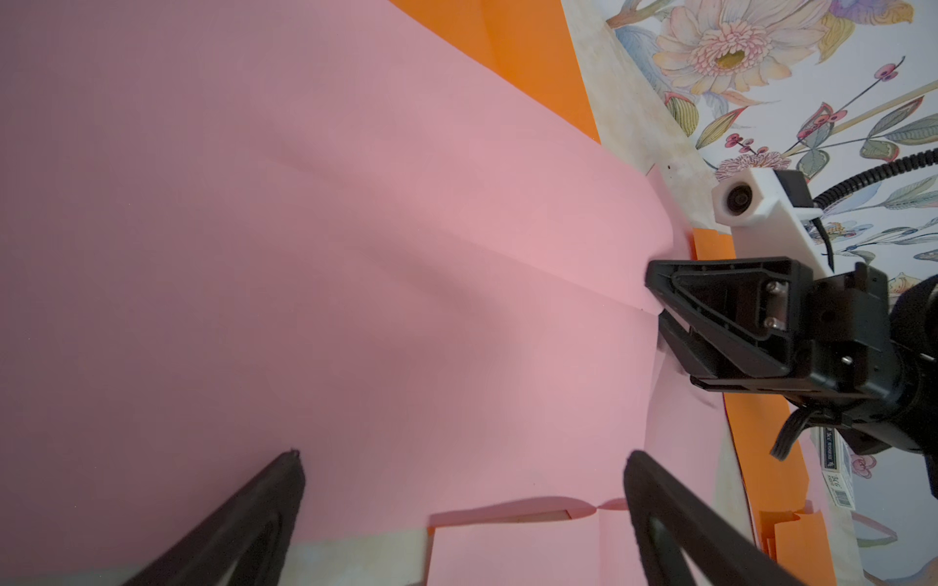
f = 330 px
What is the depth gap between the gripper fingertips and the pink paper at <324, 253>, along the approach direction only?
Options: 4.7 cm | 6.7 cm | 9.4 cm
4.7 cm
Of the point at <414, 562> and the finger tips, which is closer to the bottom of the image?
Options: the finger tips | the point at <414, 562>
the point at <414, 562>
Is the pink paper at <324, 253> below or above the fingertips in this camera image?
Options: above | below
above
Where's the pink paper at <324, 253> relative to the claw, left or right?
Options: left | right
left
